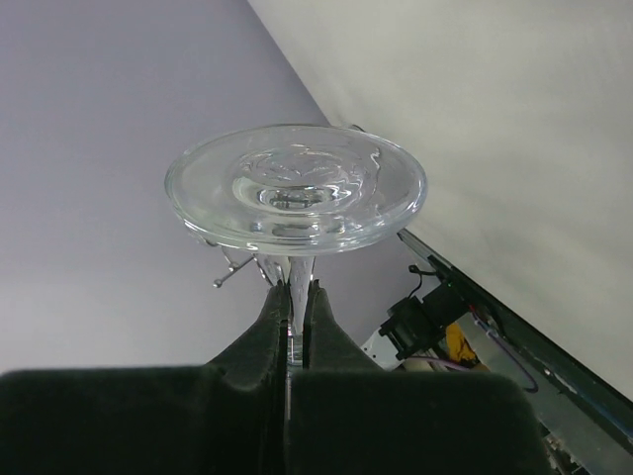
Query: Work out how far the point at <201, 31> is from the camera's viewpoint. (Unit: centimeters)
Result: Around 70.4 cm.
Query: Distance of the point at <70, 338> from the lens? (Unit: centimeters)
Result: Around 84.7 cm.
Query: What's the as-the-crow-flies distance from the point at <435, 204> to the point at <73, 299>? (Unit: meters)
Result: Around 0.771 m.
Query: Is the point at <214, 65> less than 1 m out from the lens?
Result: Yes.
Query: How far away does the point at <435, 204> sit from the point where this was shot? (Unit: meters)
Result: Around 0.465 m.
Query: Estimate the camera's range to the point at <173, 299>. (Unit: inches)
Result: Around 34.0 in.
